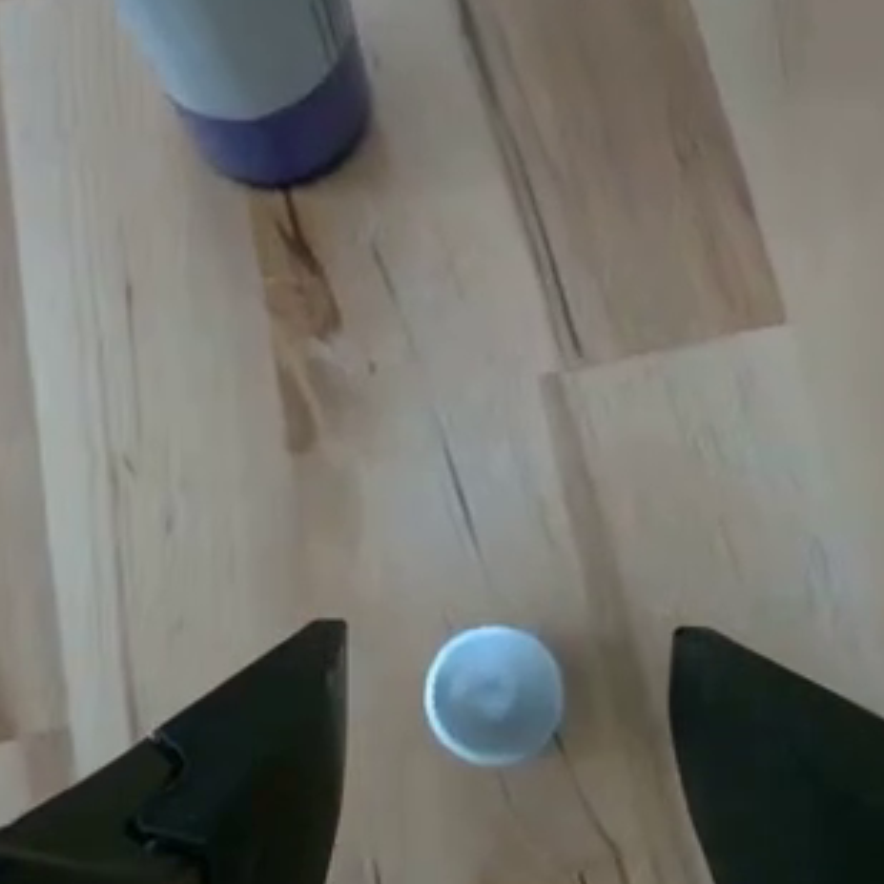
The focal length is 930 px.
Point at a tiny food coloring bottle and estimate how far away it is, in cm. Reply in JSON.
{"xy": [496, 693], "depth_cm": 11.0}
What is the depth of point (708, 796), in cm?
9.5
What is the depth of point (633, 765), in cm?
14.7
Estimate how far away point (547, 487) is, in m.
0.156
